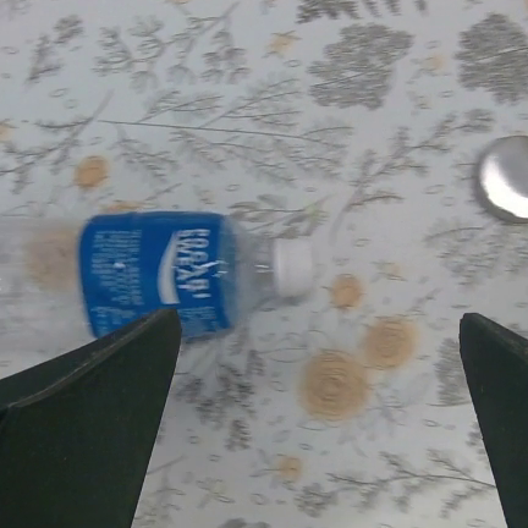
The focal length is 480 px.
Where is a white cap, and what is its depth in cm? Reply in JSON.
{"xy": [292, 267], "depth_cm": 24.1}
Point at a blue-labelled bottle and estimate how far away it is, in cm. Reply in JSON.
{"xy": [29, 285], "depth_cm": 28.5}
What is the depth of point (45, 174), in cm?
29.5
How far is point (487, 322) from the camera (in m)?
0.134
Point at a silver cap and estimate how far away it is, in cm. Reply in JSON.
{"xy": [521, 175], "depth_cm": 28.6}
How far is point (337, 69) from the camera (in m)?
0.304
